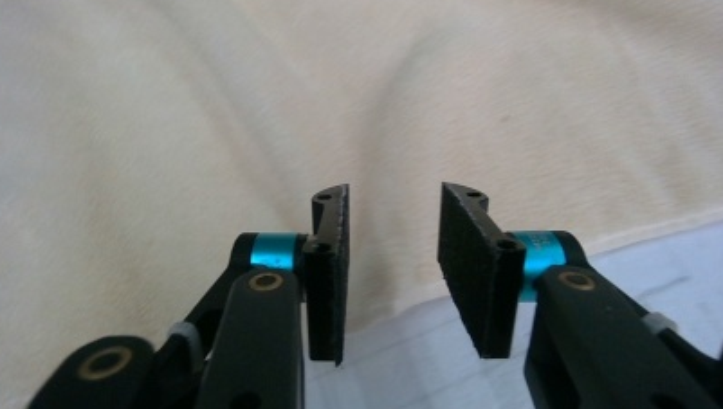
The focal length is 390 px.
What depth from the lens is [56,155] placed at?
173mm

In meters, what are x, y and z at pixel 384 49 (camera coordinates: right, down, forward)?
(0.012, -0.080, 0.202)

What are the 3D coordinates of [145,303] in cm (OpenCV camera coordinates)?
(-8.1, 3.7, 14.5)

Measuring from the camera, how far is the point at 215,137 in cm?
17.7

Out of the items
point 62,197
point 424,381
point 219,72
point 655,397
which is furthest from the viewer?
point 219,72

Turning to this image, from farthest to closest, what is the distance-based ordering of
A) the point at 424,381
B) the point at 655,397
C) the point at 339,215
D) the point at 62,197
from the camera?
the point at 62,197 > the point at 424,381 > the point at 339,215 > the point at 655,397

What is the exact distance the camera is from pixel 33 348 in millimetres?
139

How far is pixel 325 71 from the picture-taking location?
196 mm

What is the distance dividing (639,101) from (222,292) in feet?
0.698

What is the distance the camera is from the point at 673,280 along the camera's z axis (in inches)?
6.15

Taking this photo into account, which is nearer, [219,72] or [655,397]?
[655,397]

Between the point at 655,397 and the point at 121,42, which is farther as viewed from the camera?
the point at 121,42

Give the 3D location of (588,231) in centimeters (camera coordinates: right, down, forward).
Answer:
(9.5, 1.1, 16.4)

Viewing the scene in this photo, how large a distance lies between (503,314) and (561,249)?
0.058ft

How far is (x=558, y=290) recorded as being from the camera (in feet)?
0.222

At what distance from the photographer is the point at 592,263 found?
159 mm

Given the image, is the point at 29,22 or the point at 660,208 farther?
the point at 29,22

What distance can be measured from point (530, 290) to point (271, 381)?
54 millimetres

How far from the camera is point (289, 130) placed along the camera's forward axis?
18.0 cm

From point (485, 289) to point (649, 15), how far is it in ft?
0.754

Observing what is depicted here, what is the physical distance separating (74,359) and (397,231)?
121mm

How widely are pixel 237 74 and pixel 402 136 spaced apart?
89 mm

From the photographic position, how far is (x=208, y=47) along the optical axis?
0.662ft
